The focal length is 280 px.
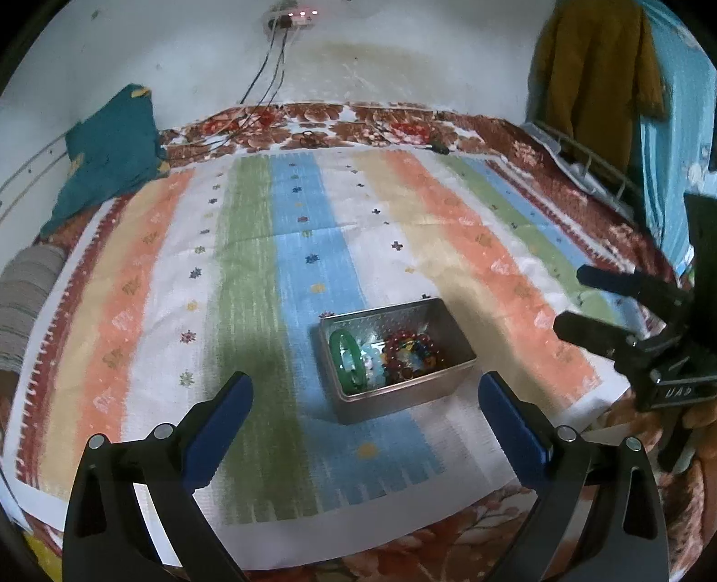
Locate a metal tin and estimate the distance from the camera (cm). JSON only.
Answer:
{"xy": [406, 402], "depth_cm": 26.6}

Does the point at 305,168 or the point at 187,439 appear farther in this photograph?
the point at 305,168

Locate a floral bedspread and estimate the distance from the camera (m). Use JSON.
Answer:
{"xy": [361, 125], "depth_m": 0.868}

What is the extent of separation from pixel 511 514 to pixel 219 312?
418mm

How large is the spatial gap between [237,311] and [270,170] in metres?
0.438

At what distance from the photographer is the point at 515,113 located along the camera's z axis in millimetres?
1046

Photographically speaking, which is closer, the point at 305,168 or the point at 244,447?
the point at 244,447

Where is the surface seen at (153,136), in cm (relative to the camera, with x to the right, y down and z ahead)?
(-71.8, -54.3, 66.4)

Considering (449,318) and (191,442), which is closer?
(191,442)

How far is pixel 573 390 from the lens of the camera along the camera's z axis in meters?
0.292

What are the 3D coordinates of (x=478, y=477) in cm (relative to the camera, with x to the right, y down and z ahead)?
(11.8, 18.4, 21.3)

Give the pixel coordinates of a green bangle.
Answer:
(345,357)

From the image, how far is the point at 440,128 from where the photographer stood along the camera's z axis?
917 millimetres

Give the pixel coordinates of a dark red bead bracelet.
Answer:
(408, 350)

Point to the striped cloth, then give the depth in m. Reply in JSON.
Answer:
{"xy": [315, 234], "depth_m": 0.471}

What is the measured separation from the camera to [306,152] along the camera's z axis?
2.391 ft

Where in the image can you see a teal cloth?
(110, 152)

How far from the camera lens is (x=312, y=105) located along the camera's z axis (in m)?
0.875

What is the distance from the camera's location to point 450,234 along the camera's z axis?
0.510 metres

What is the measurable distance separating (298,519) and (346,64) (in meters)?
1.229

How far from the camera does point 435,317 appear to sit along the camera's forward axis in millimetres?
323

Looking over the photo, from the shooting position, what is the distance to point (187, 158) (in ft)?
2.231

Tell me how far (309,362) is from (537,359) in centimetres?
31.3
